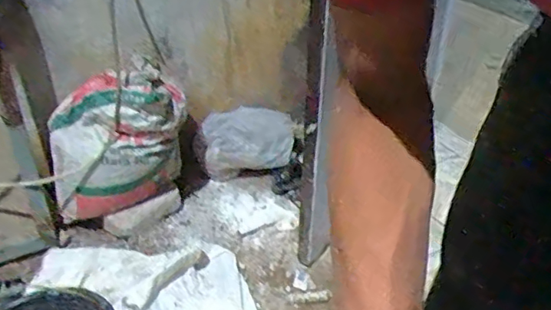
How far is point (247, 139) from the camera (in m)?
1.526
